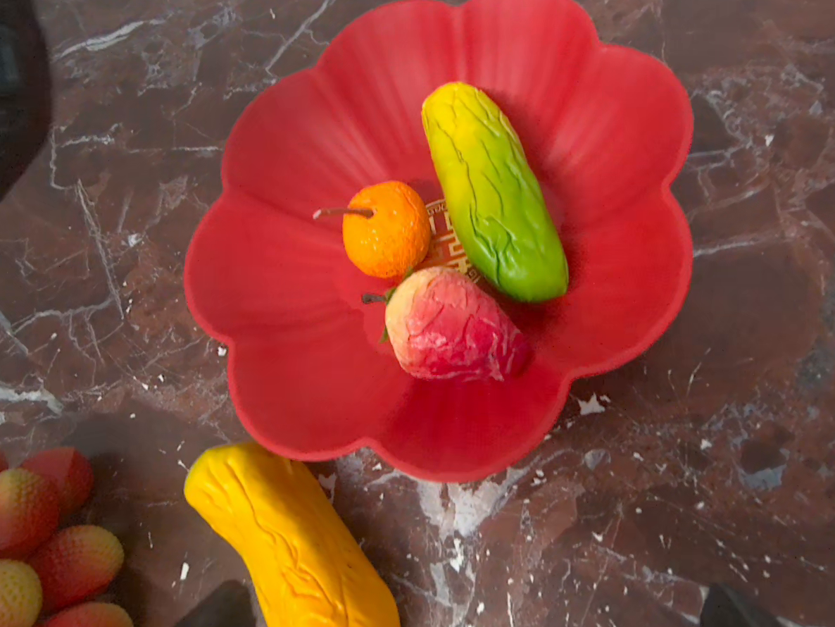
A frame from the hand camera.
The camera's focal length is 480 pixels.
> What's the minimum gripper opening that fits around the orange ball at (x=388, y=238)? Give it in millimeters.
approximately 46 millimeters
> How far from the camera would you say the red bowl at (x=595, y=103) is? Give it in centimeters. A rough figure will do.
approximately 25 centimeters
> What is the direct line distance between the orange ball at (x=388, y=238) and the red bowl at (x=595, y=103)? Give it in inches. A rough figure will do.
approximately 5 inches
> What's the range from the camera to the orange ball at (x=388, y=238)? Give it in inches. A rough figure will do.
approximately 10 inches
